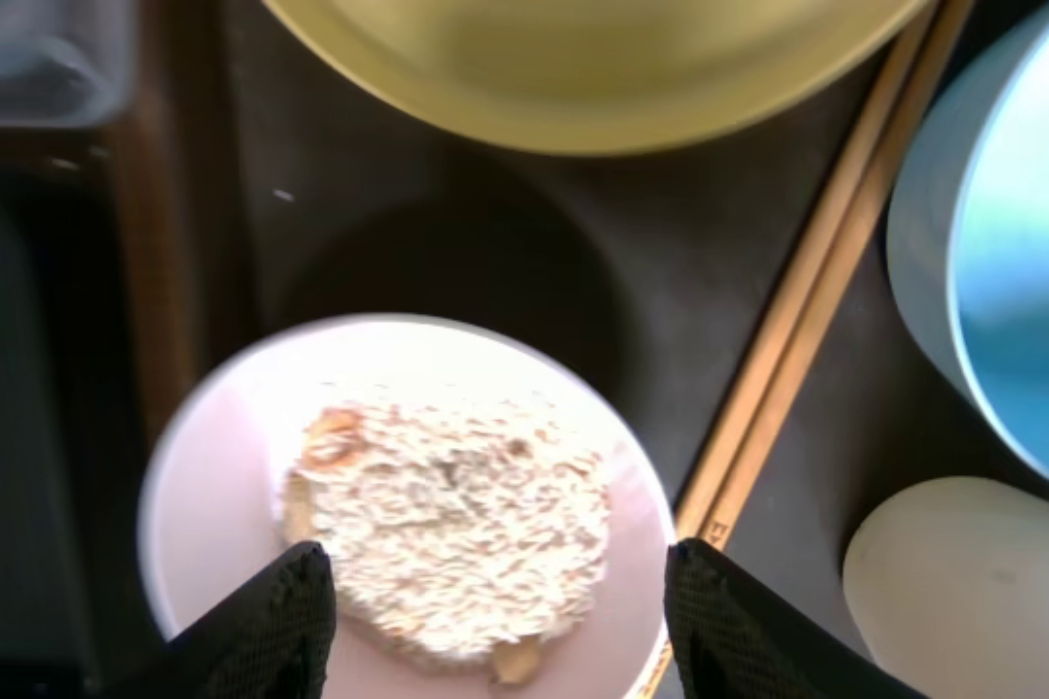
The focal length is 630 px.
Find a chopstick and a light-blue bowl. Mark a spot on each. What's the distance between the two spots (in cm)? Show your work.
Chopstick: at (840, 226), depth: about 16.1 cm
Light-blue bowl: at (999, 214), depth: about 15.4 cm
Gap across the image: about 3.6 cm
Depth gap = 16.1 - 15.4 = 0.7 cm
Distance = sqrt(gap across the image^2 + depth gap^2) = sqrt(3.6^2 + 0.7^2) = 3.7 cm
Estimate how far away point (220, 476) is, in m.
0.16
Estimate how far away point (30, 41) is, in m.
0.16
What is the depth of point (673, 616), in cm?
9.3
